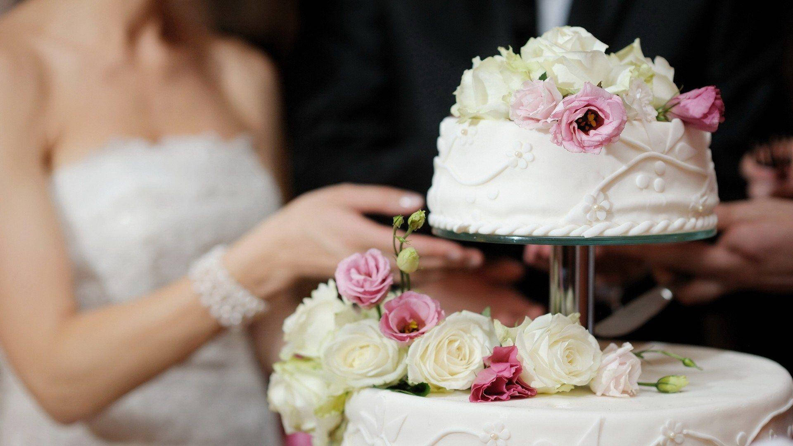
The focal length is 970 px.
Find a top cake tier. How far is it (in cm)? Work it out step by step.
Position in the image: (573, 182)
Edge pixels: (432, 179), (715, 184)
Apparent size = sqrt((715 - 432)**2 + (184 - 179)**2) = 283 px
Physical size ~ 18.4 cm
Distance = focal length * physical size / apparent size = 970 * 18.4 / 283 = 63.1 cm
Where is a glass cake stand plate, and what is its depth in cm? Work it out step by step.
Position in the image: (575, 263)
Edge pixels: (432, 233), (715, 233)
Apparent size = 715 - 432 = 283 px
Physical size ~ 20.0 cm
Distance = focal length * physical size / apparent size = 970 * 20.0 / 283 = 68.6 cm
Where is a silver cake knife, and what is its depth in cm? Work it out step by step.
Position in the image: (634, 314)
Edge pixels: (594, 335), (671, 291)
Apparent size = sqrt((671 - 594)**2 + (335 - 291)**2) = 89 px
Physical size ~ 6.9 cm
Distance = focal length * physical size / apparent size = 970 * 6.9 / 89 = 75.2 cm
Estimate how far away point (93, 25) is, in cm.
109.0
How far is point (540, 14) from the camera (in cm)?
107.5
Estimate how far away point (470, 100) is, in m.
0.64
